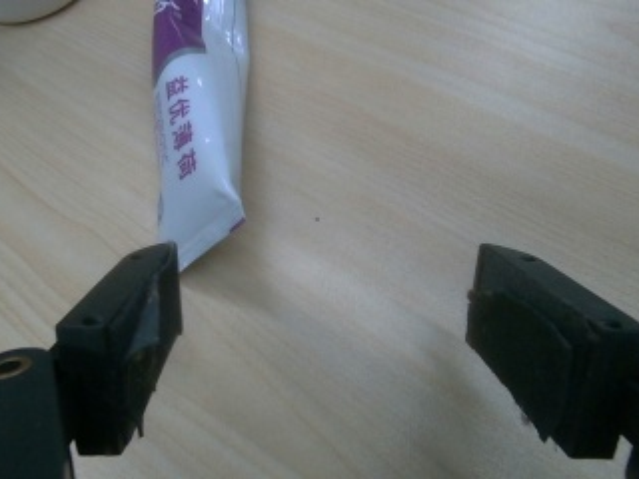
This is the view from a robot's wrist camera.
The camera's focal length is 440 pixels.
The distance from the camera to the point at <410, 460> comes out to 0.114 metres.
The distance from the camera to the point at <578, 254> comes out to 0.136 metres.
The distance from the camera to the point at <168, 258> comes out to 0.087 metres.
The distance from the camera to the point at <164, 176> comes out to 0.132 metres.
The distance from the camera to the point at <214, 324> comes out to 0.133 metres.
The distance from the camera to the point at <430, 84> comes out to 0.171 metres.
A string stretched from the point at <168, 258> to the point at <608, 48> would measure 0.181 metres.
